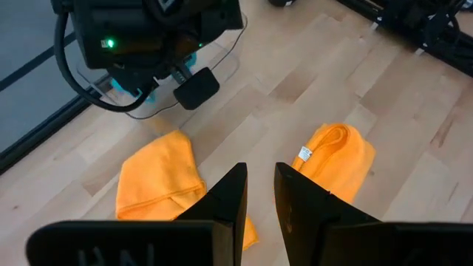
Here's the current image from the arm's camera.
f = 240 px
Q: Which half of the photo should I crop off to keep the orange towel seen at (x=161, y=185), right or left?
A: Right.
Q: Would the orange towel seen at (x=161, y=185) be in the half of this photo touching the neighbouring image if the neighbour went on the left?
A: Yes.
